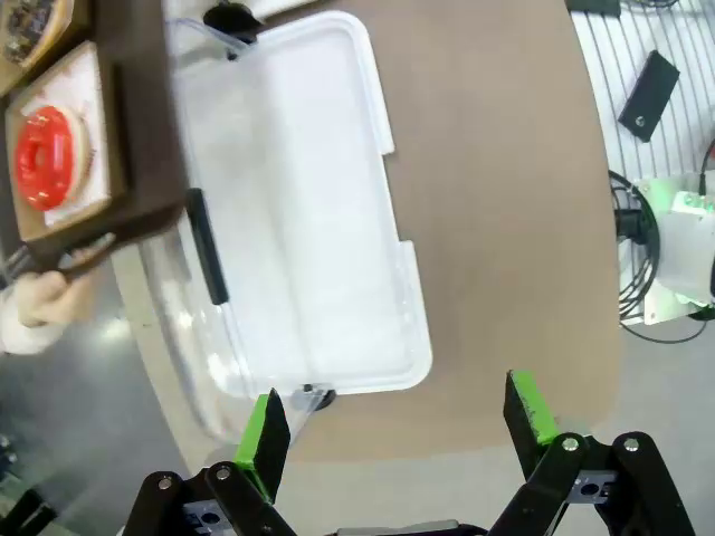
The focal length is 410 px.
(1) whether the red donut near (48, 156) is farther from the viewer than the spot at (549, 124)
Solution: No
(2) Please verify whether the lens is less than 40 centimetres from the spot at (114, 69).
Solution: Yes
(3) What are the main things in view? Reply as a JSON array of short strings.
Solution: ["donut with red icing", "donut with dark topping", "dark tray", "clear plastic container", "brown table surface", "gripper fingers with green pads", "hand", "black cables", "white wire rack"]
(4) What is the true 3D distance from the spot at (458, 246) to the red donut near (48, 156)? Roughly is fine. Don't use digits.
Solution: Forty-two centimetres
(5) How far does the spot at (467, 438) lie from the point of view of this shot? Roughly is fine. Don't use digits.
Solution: Fifty-two centimetres
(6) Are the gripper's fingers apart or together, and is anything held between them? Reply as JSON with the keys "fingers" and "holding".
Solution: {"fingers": "apart", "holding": "nothing"}
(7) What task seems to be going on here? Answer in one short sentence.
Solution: Someone seems to be bringing a tray of donuts to the table, perhaps for the robot to pack into the clear plastic container.
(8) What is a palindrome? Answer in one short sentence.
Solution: A palindrome is a word or phrase that reads the same forwards and backwards, such as "level".
